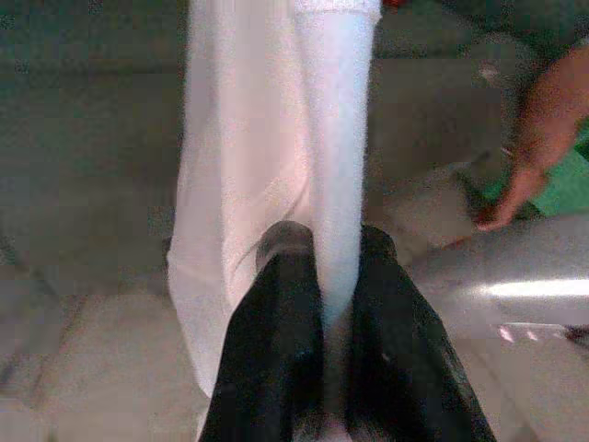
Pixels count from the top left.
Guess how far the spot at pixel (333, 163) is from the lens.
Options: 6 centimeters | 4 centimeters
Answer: 6 centimeters
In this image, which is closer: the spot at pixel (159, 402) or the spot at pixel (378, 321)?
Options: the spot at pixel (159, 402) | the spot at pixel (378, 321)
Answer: the spot at pixel (378, 321)
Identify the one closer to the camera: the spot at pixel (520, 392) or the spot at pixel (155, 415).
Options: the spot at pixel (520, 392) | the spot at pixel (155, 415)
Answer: the spot at pixel (155, 415)
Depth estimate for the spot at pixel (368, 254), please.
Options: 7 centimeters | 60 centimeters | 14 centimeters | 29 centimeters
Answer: 7 centimeters
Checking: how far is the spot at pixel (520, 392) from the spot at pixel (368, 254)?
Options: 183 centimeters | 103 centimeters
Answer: 103 centimeters
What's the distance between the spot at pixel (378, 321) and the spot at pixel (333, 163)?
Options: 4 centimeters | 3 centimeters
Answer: 3 centimeters
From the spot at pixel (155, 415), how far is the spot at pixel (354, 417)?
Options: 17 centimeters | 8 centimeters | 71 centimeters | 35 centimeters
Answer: 71 centimeters
